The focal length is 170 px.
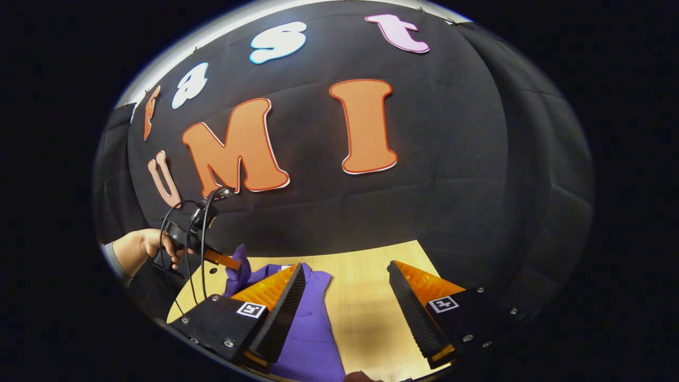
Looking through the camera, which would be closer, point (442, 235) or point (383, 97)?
point (383, 97)

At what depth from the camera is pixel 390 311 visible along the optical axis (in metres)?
0.361

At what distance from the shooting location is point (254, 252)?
0.666m

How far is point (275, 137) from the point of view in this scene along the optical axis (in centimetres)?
41.6

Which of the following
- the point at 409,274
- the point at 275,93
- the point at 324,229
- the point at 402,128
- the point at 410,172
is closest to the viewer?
the point at 409,274

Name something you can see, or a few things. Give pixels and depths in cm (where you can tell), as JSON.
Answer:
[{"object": "garment", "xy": [310, 324]}, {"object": "table", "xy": [366, 297], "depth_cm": 43.8}, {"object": "cable", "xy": [204, 239]}, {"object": "purple sleeve", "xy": [240, 270]}]

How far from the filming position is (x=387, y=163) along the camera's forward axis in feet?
1.580

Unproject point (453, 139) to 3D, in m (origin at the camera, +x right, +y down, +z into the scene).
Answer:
(0.370, -0.208, 0.441)

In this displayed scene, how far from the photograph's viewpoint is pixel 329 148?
448 millimetres

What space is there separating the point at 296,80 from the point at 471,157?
0.631 metres

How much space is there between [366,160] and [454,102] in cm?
37.9

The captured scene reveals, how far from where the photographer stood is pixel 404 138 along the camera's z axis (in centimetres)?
44.4

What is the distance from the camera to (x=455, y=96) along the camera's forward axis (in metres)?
0.364

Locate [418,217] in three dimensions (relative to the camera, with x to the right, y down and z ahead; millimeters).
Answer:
(298, 98, 600)

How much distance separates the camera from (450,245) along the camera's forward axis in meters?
0.630

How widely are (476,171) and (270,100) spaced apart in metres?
0.738

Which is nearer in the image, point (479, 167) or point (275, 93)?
point (275, 93)

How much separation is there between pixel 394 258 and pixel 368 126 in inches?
20.94
